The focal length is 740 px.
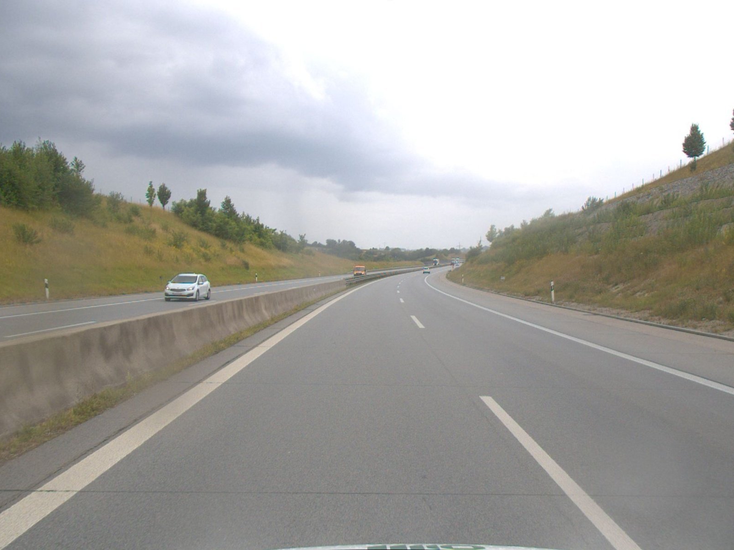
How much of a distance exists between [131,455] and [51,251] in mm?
49959

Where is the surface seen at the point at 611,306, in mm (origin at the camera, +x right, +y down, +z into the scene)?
(10418, 1301, 31261)

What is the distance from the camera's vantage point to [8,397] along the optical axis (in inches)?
270

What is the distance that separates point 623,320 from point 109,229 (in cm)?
6603

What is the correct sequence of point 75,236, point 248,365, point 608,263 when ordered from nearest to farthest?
1. point 248,365
2. point 608,263
3. point 75,236

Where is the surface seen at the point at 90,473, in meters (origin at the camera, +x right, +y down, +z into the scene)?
(-2.10, 1.43, 5.69)

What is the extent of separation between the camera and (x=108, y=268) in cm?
5768

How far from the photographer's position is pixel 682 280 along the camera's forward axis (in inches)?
1177

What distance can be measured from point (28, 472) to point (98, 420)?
2.00 meters

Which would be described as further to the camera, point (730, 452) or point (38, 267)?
point (38, 267)

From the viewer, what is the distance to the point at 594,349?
1559 cm

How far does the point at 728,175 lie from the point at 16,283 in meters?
52.8

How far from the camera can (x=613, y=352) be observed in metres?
15.0

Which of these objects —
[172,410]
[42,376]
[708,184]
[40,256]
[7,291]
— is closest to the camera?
[42,376]

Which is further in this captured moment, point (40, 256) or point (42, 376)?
point (40, 256)

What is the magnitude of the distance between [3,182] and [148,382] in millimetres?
60005

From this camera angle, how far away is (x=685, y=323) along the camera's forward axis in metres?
22.2

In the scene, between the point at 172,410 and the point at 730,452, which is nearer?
the point at 730,452

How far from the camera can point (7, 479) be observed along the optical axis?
5.47 metres

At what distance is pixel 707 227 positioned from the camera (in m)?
37.3

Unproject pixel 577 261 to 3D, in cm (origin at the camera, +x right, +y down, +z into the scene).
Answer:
(1513, -92, 5269)

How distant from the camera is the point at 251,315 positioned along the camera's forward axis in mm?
20436

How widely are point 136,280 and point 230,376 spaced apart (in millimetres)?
51320
